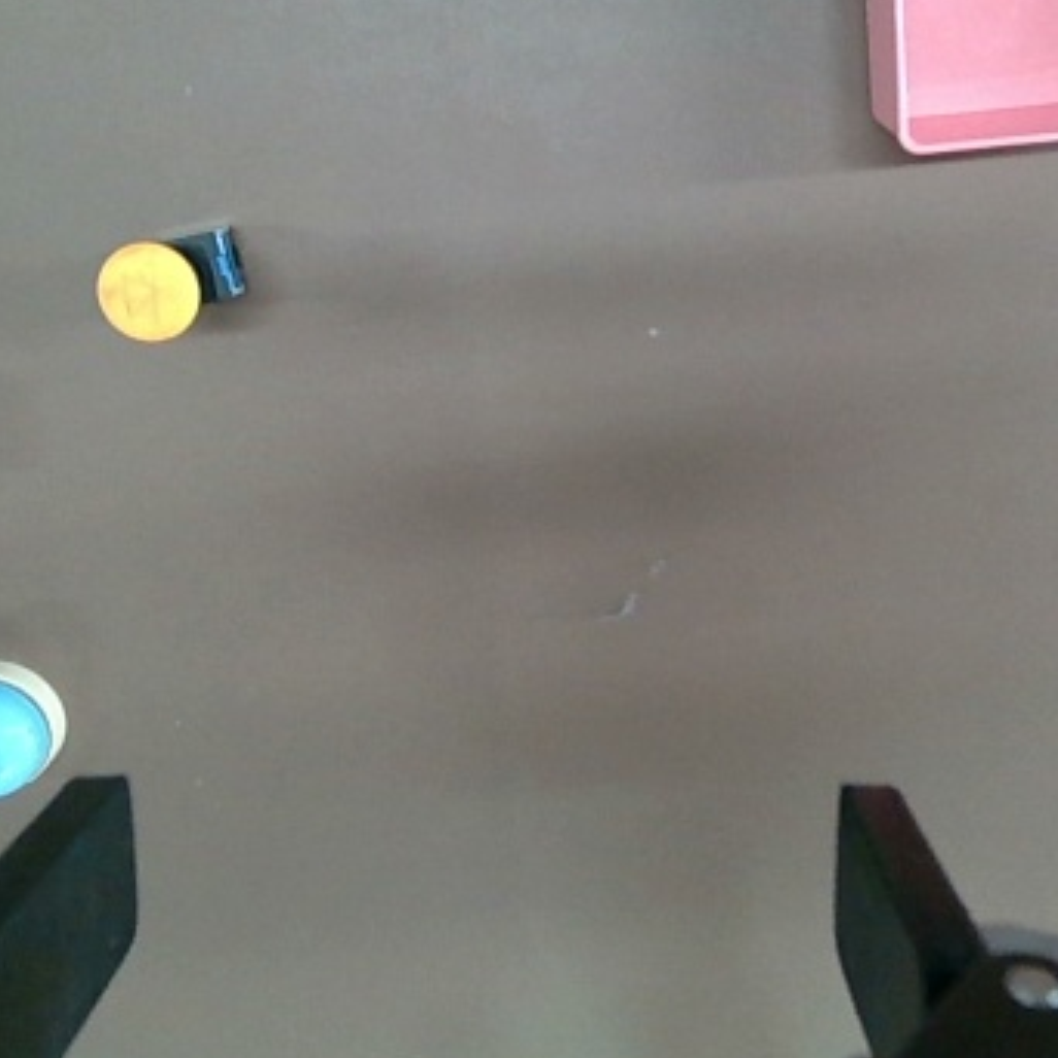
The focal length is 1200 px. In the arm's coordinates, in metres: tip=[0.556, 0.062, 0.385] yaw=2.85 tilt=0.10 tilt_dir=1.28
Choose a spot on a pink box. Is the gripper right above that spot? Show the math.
Pink box: at (883, 20)
Going straight down, the gripper lands at: (543, 327)
Error right in the picture ~ 0.139 m
Error up in the picture ~ 0.131 m
Picture right, in the arm's axes = (cos(yaw), sin(yaw)) = (cos(2.85), sin(2.85)) = (-0.958, 0.287)
Picture up, in the arm's axes = (-sin(yaw), cos(yaw)) = (-0.287, -0.958)
Move = error right * picture right + error up * picture up = 0.139 * (-0.958, 0.287) + 0.131 * (-0.287, -0.958) = (-0.171, -0.086) m
New position = tip + move = (0.556, 0.062) + (-0.171, -0.086) = (0.385, -0.024) m
Length of the move = sqrt((-0.171)**2 + (-0.086)**2) = 0.191 m
Lined up (within 0.02 m)? 0.191 >= 0.02, so no
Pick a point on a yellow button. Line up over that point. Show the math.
Yellow button: at (162, 289)
Going straight down, the gripper lands at: (543, 327)
Error right in the picture ~ -0.146 m
Error up in the picture ~ 0.031 m
Picture right, in the arm's axes = (cos(yaw), sin(yaw)) = (cos(2.85), sin(2.85)) = (-0.958, 0.287)
Picture up, in the arm's axes = (-sin(yaw), cos(yaw)) = (-0.287, -0.958)
Move = error right * picture right + error up * picture up = -0.146 * (-0.958, 0.287) + 0.031 * (-0.287, -0.958) = (0.131, -0.072) m
New position = tip + move = (0.556, 0.062) + (0.131, -0.072) = (0.687, -0.010) m
Length of the move = sqrt(0.131**2 + (-0.072)**2) = 0.149 m
Lined up before the move (within 0.02 m)? 0.149 >= 0.02, so no
